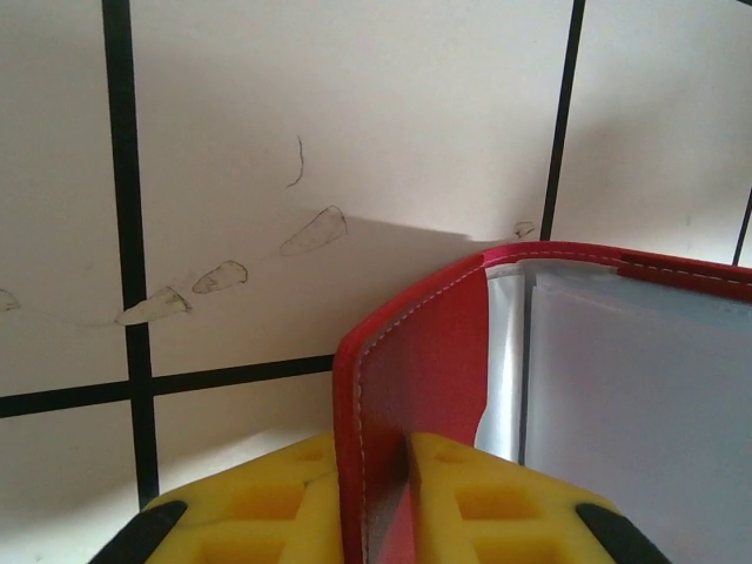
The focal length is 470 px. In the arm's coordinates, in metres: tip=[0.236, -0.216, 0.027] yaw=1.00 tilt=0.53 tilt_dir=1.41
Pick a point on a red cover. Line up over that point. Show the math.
Red cover: at (411, 367)
Where the gripper would land: (380, 454)
Offset right in the picture ≈ 0.004 m
Offset up in the picture ≈ 0.019 m
Picture right, in the arm's axes = (cos(yaw), sin(yaw)) = (cos(1.00), sin(1.00)) = (0.540, 0.841)
Picture up, in the arm's axes = (-sin(yaw), cos(yaw)) = (-0.841, 0.540)
Move = offset right × picture right + offset up × picture up = 0.004 × (0.540, 0.841) + 0.019 × (-0.841, 0.540) = (-0.014, 0.014) m
Goal = tip + move = (0.236, -0.216) + (-0.014, 0.014) = (0.222, -0.202) m
Length of the move = √((-0.014)² + 0.014²) = 0.01980 m
Lined up before moving (within 0.02 m)? 0.01980 < 0.02, so yes
